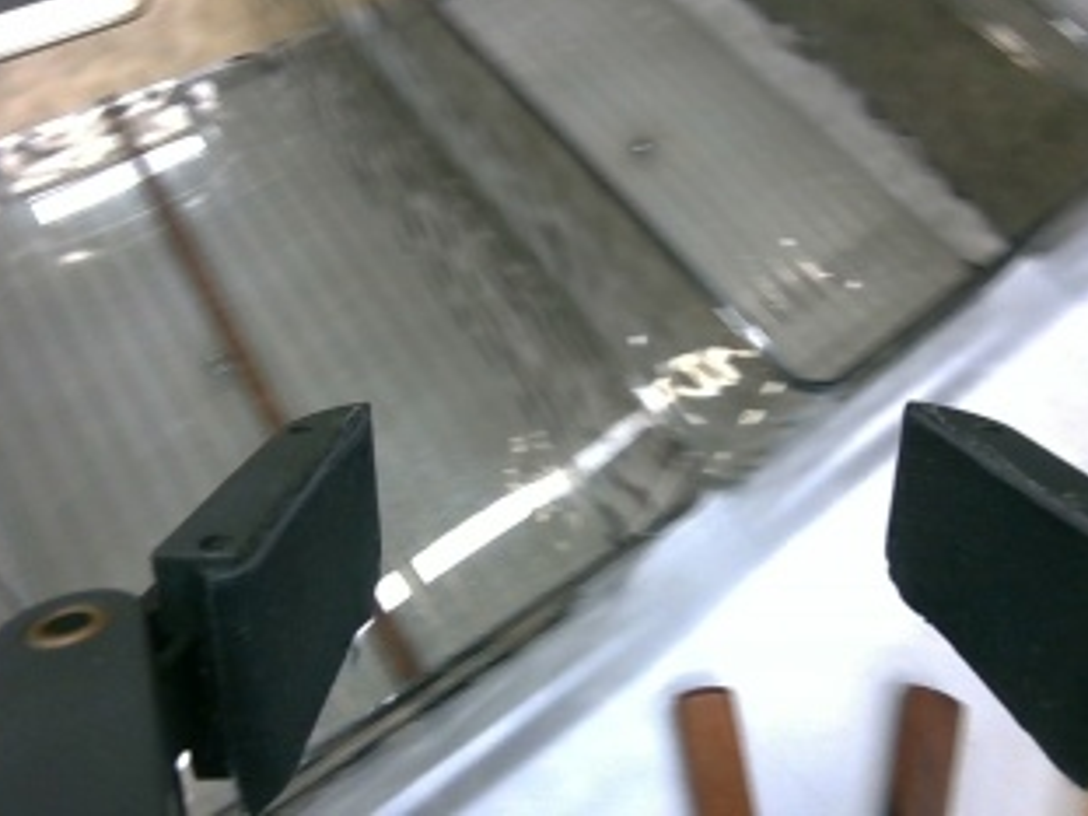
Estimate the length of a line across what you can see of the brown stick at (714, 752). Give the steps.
Real span ~ 1.5 cm
Edges: (683, 758), (738, 748)
Apparent span = sqrt((738 - 683)**2 + (758 - 748)**2) = 56 px
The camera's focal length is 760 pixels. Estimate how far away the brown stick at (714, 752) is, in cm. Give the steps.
Distance = focal length * real span / apparent span = 760 * 1.5 / 56 = 20.4 cm
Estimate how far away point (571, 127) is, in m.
0.308
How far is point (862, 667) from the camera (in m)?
0.226
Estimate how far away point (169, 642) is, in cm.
6.5
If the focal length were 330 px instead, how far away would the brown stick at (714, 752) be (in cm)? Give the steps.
Distance = focal length * real span / apparent span = 330 * 1.5 / 56 = 8.8 cm
